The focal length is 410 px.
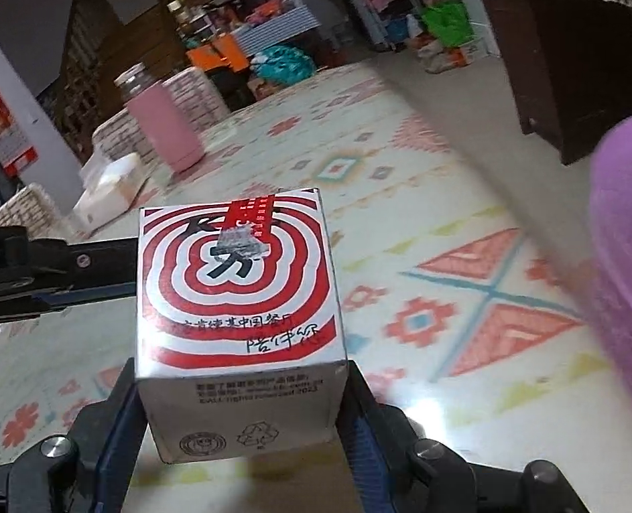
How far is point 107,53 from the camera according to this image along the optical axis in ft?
12.649

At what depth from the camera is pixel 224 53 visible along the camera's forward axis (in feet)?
8.627

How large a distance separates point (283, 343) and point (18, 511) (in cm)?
6.9

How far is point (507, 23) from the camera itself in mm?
1259

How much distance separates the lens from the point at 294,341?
0.319ft

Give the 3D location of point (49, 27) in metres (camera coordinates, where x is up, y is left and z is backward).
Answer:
(2.669, 2.883, -3.408)

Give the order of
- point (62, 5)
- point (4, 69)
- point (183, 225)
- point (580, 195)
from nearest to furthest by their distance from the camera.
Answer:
1. point (183, 225)
2. point (580, 195)
3. point (4, 69)
4. point (62, 5)

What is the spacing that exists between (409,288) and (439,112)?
7.418ft

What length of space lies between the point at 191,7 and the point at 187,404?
11.198 feet

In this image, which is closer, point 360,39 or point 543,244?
point 543,244

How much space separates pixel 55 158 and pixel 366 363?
128.81 inches

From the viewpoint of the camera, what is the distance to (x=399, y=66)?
10.501 ft

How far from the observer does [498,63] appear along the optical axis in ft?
7.890

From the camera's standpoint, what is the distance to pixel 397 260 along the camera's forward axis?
0.244 meters

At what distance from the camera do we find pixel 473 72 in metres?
2.462

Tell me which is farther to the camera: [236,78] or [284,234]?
[236,78]

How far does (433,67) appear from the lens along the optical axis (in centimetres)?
274.1

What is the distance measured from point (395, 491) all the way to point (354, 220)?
0.240 meters

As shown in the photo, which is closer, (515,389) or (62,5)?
(515,389)

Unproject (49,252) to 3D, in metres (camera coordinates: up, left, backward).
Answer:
(0.001, 0.088, -0.117)

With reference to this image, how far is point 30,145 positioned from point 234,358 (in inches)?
127.86

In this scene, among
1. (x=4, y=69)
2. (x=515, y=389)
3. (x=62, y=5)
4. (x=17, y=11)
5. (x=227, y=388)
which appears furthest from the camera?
(x=62, y=5)

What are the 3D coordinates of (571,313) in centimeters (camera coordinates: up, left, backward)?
(-2.5, -11.9, -16.2)
